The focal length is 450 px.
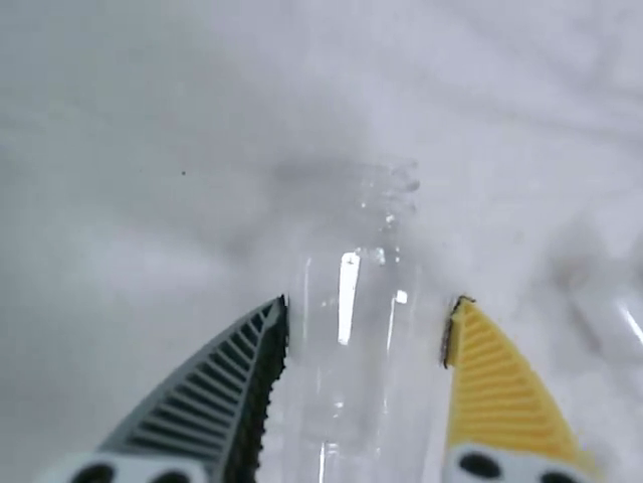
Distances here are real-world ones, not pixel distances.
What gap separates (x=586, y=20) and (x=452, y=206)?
5.5cm

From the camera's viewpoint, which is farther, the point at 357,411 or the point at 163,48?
the point at 357,411

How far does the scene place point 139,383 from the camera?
0.494 feet

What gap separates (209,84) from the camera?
0.117 meters

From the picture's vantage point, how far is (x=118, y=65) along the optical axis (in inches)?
4.56

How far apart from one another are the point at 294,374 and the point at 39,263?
0.274ft

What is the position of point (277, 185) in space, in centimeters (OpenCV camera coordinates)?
(-1.3, -1.6, 12.6)

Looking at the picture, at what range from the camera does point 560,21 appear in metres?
0.111

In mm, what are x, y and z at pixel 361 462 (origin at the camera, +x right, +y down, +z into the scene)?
(13, 72, 151)

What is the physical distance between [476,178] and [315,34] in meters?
0.057

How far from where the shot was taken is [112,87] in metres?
0.118

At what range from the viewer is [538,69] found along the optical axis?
115 mm

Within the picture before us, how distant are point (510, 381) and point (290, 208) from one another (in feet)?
0.231

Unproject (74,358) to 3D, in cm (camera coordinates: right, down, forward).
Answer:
(-8.0, 3.7, 14.7)

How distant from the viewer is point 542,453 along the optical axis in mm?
80

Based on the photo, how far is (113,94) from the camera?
118 millimetres

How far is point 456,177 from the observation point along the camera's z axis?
0.410ft

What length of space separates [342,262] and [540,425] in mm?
65

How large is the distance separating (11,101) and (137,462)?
0.100 m

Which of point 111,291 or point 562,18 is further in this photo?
point 111,291
